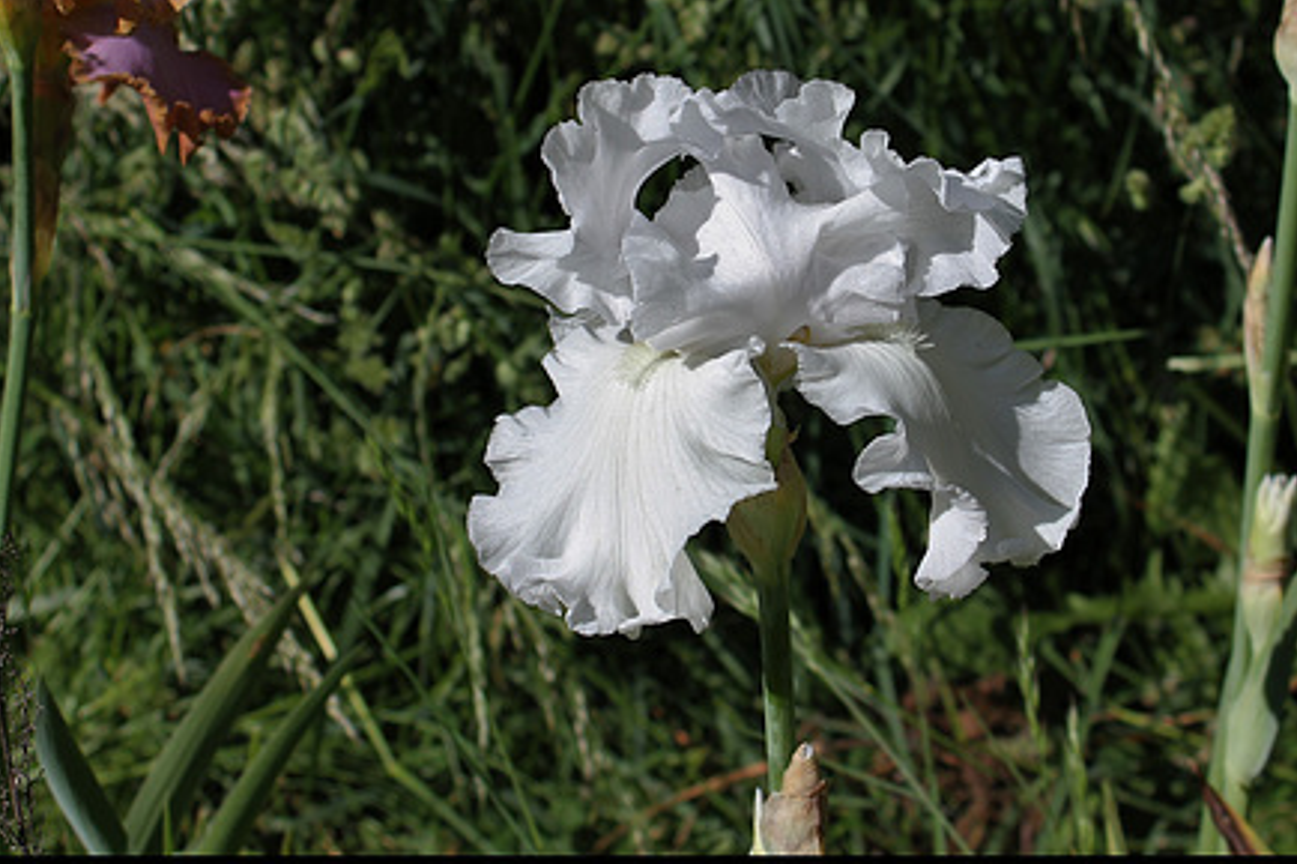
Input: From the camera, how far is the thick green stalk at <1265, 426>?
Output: 578 millimetres
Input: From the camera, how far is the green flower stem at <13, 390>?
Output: 546 millimetres
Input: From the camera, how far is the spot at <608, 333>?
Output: 472 millimetres
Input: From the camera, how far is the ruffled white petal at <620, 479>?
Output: 442 millimetres
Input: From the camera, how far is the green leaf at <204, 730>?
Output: 621 millimetres
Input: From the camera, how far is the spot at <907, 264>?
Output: 460 millimetres
